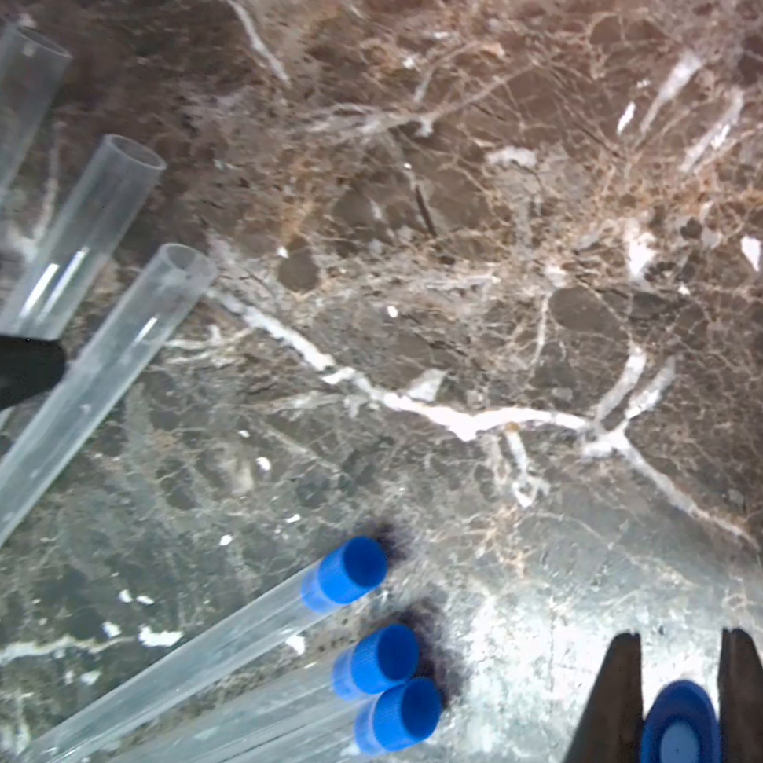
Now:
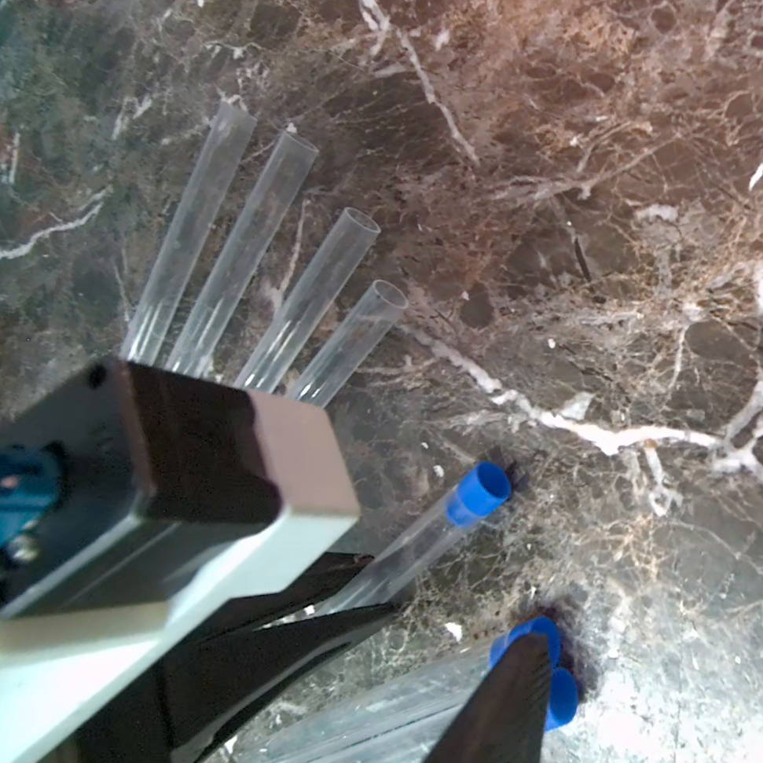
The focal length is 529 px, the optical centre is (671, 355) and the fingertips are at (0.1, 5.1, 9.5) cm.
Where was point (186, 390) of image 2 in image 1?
out of view
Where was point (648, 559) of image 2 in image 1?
[514, 554]
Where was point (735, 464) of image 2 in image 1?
[606, 447]
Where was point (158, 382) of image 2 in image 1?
out of view
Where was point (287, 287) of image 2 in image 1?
[43, 236]
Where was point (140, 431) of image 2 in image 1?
out of view
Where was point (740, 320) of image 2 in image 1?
[610, 287]
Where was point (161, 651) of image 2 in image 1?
out of view
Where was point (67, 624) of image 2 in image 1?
out of view
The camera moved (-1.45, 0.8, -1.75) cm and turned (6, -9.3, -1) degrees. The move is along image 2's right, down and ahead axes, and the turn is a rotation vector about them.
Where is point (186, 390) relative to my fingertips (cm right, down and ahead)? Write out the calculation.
In image 1: out of view, so can't triangulate
Estimated depth ≈ 9.6 cm
Right of the camera = (x − centre x) × depth ÷ focal length = (186 − 671) × 9.6 ÷ 529 = -8.8 cm
Down from the camera = (y − centre y) × depth ÷ focal length = (390 − 355) × 9.6 ÷ 529 = 0.6 cm
From the fingertips = (right, down, depth) − fingertips = (-8.8, 0.6, 9.6) − (0.1, 5.1, 9.5) = (-8.9, -4.5, 0.1) cm
Would closing now pinch that exact spot? no
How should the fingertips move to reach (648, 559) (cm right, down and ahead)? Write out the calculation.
In image 1: (514, 554)
Lens distortion: small
Without the rotation = (514, 554) rotated by (-6, 9.3, 1) degrees = (595, 610)
Parallax in x = 595 − 648 = -53 px
Pixels from centre = 595 − 671 = -76 px
Depth = (focal length × move right − pixels from centre × move ahead) ÷ parallax = (529 × (-1.45) − (-76) × (-1.75)) ÷ (-53) = (-767.05 − 133) ÷ (-53) = -900.05 ÷ (-53) = 17.0 cm
Right of the camera ≈ -0.7 cm
Down from the camera ≈ 6.1 cm
From the fingertips = (right, down, depth) − fingertips = (-0.7, 6.1, 17.0) − (0.1, 5.1, 9.5) = (-0.8, 1.0, 7.5) cm
Would closing now pinch that exact spot? no
